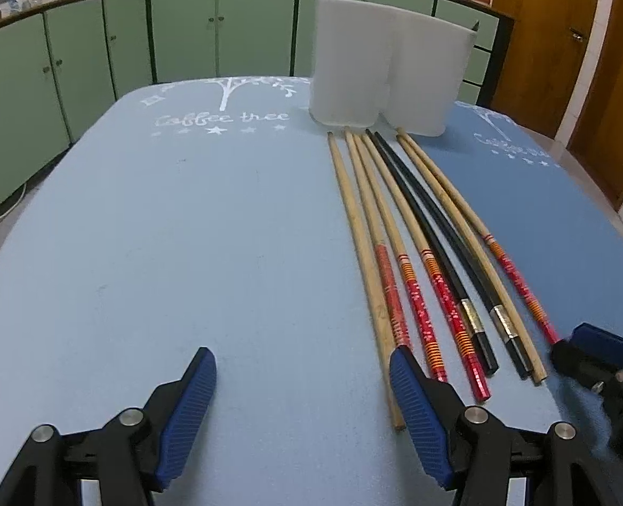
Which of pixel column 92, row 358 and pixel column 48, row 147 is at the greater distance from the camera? pixel column 48, row 147
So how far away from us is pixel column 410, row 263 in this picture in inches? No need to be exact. Close to 7 inches.
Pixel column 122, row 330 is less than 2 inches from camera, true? No.
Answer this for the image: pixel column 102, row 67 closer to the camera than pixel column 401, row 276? No.
